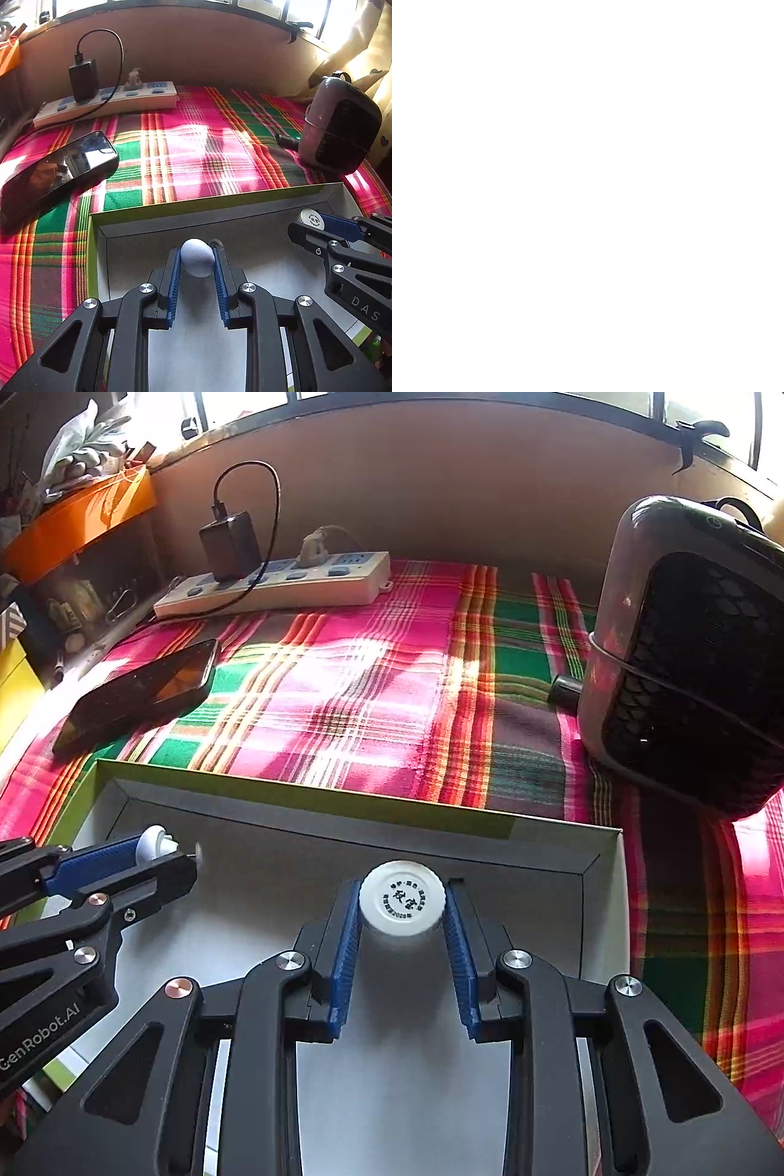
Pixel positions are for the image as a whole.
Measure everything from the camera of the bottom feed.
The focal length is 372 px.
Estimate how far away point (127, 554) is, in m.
0.334
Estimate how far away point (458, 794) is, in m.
0.162
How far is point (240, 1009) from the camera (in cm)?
6.1
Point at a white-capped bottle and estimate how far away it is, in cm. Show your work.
Pixel: (401, 901)
Edge pixels: (359, 899), (446, 899)
Span in the image = 446 - 359 = 87 px
Physical span ≈ 2.6 cm
Distance from the camera = focal length · physical span / span in the image = 372 · 2.6 / 87 = 11.1 cm
